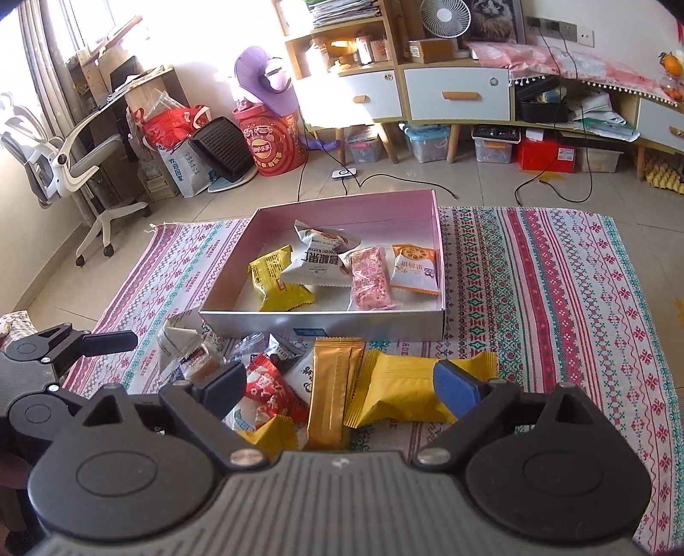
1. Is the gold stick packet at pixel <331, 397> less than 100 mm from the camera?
No.
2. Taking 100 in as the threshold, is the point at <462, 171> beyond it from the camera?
No.
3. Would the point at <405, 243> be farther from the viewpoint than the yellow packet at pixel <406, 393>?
Yes.
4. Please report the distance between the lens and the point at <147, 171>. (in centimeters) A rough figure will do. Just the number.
150
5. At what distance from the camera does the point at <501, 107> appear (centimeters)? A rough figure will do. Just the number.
86
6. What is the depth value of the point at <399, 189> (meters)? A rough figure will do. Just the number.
1.07
